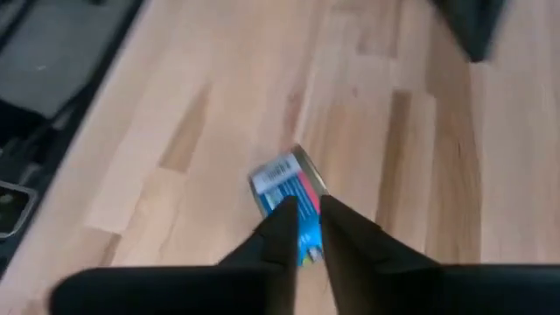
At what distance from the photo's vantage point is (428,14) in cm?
32.0

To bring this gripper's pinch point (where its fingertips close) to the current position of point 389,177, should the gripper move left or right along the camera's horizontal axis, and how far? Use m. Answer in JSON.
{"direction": "right", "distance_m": 0.085}

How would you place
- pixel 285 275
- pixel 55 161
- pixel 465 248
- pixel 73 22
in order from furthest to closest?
pixel 73 22 > pixel 55 161 > pixel 465 248 > pixel 285 275

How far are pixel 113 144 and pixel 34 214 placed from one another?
0.095m

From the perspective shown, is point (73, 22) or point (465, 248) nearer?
point (465, 248)

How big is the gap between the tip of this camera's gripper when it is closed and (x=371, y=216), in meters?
0.157

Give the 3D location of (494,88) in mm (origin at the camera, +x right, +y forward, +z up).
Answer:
(210, 282, 69)

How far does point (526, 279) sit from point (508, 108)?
0.310m

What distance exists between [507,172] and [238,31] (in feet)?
1.020

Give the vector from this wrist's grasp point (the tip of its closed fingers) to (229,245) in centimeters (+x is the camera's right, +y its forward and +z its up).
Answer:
(-6.0, 13.9, -5.9)

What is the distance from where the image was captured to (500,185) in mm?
249

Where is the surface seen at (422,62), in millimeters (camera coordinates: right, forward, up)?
(145, 298, 101)

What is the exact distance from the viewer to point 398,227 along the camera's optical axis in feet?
0.800

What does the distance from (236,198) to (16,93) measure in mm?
292

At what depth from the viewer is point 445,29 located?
0.311m

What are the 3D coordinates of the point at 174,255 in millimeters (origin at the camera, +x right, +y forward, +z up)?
(-98, 249, -86)

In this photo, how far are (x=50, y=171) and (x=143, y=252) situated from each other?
13.3cm

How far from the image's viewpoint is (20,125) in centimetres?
30.3

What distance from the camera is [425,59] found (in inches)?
11.78

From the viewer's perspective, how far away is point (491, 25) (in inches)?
6.37

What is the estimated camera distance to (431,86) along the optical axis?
0.288 m

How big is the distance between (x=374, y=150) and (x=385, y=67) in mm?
95

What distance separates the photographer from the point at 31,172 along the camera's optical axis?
0.893 ft

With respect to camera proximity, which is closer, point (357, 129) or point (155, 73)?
point (357, 129)

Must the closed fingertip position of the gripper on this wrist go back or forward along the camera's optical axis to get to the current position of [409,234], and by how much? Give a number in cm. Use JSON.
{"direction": "forward", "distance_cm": 13.2}

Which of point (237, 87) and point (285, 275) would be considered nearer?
point (285, 275)

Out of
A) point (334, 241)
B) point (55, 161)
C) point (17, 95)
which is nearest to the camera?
point (334, 241)
